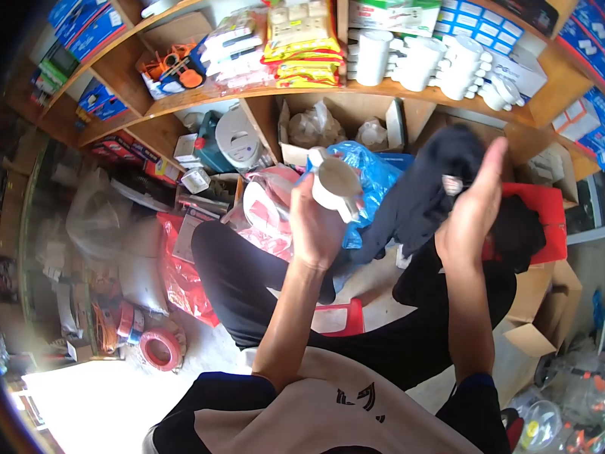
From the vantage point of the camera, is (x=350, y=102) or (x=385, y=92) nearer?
(x=385, y=92)

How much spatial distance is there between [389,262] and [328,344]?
643 millimetres

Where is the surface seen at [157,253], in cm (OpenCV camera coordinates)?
(-76.7, 13.7, 104.9)

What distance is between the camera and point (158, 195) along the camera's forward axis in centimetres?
112.5

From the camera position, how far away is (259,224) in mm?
903

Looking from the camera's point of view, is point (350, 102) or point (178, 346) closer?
point (350, 102)

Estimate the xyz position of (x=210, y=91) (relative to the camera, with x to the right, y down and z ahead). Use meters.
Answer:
(-0.246, -0.344, 0.494)

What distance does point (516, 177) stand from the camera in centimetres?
60.9

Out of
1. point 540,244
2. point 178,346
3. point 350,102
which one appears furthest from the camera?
point 178,346

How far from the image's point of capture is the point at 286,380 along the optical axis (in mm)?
320

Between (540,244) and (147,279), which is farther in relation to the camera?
(147,279)

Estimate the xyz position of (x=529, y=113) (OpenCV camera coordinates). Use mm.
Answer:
(666, -351, 375)

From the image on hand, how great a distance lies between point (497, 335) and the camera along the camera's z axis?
0.777 metres

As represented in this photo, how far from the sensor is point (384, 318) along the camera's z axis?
95.2 cm

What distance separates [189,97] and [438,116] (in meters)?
0.833

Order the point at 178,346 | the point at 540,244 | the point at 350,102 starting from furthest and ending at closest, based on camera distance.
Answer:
the point at 178,346 > the point at 350,102 > the point at 540,244

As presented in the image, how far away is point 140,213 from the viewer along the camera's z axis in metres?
1.105

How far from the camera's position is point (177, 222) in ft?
3.154

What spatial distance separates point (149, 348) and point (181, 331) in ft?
0.790

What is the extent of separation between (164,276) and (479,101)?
1.447 metres

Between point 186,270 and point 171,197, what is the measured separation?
1.575 ft

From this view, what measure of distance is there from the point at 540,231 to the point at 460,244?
551 millimetres

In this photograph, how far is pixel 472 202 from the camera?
0.530 feet
